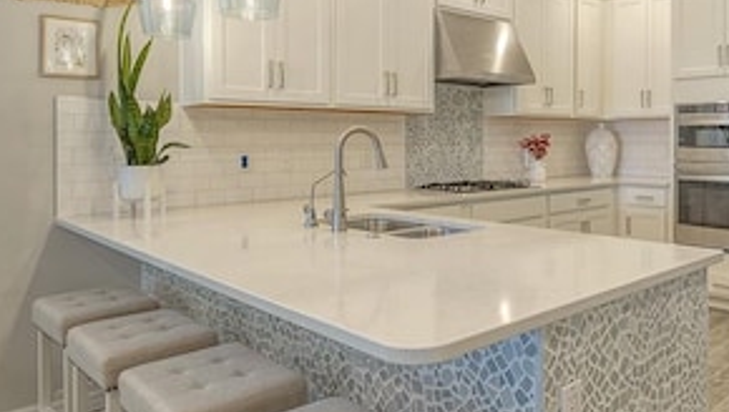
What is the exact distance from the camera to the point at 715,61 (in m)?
4.06

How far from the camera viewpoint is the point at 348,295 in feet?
4.96

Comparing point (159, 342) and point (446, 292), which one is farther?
point (159, 342)

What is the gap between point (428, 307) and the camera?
1368 mm

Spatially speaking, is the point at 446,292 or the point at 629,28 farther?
the point at 629,28

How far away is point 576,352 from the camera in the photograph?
57.1 inches

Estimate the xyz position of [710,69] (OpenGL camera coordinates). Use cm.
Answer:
(252, 98, -410)

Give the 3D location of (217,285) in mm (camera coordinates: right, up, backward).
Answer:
(-339, -184, -1719)

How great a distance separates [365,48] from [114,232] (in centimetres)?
168

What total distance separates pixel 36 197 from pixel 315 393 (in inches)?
67.4

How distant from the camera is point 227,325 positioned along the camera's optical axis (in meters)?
2.61

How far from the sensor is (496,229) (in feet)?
7.90

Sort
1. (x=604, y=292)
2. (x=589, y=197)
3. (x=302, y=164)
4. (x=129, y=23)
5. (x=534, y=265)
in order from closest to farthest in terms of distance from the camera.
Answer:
1. (x=604, y=292)
2. (x=534, y=265)
3. (x=129, y=23)
4. (x=302, y=164)
5. (x=589, y=197)

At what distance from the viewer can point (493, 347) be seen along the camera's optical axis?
147 cm

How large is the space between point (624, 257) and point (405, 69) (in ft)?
7.69

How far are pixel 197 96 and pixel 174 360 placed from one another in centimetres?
162

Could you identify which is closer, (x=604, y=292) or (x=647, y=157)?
(x=604, y=292)

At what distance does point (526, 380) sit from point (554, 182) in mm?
3691

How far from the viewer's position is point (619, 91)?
16.4ft

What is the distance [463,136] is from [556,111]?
2.65 feet

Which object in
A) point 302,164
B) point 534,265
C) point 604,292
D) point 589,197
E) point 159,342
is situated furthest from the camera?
point 589,197

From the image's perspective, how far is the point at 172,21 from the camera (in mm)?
2597

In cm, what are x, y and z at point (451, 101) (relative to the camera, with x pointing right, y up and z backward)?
(67, 78, -457)
